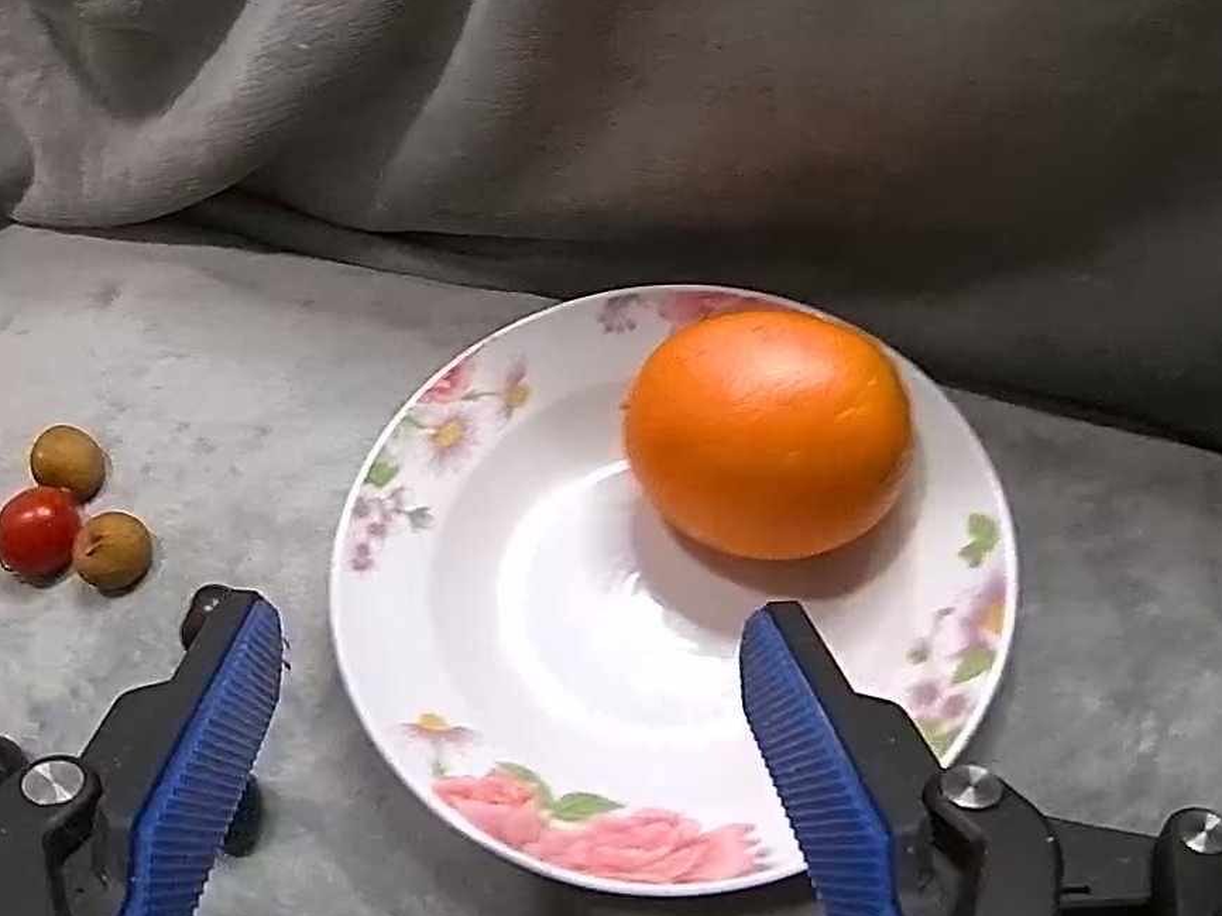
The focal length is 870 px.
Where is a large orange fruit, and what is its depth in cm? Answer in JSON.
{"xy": [765, 425], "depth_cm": 19.6}
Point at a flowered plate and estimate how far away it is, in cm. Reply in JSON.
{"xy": [538, 655], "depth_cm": 23.0}
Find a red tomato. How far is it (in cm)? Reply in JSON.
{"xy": [37, 527], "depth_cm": 26.7}
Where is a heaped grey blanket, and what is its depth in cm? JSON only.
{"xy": [1095, 82], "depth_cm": 17.0}
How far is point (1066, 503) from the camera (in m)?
0.227
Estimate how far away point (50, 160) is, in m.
0.385
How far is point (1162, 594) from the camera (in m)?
0.200
